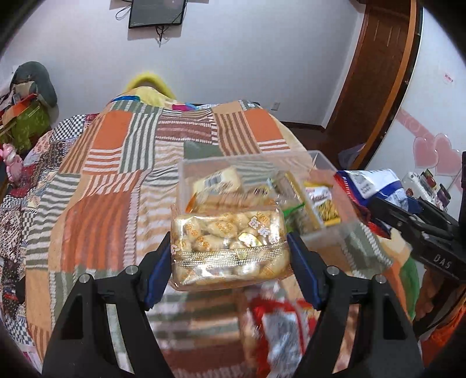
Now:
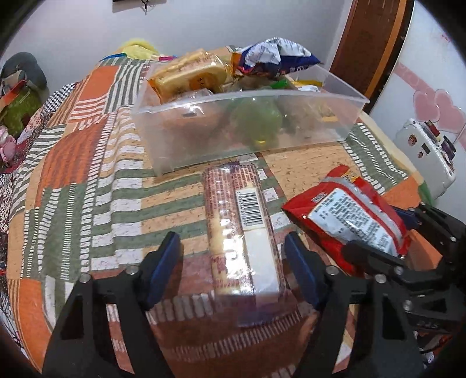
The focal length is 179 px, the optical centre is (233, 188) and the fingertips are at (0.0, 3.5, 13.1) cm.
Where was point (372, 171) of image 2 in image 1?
[361, 266]
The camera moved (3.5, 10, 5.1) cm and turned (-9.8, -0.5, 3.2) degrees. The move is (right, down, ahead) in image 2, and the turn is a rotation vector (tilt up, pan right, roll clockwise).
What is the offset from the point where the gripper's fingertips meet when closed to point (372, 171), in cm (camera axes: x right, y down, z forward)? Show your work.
Match in image 1: (361, 266)
Lens distortion: too large to triangulate
Estimated depth ≈ 18.0 cm
Right of the camera ≈ 18.0 cm
Down from the camera ≈ -2.2 cm
From the fingertips = (right, down, depth) − fingertips = (18.0, -2.2, 18.0) − (0.0, 3.5, 13.1) = (18.0, -5.7, 4.9) cm
Between the fingers? no
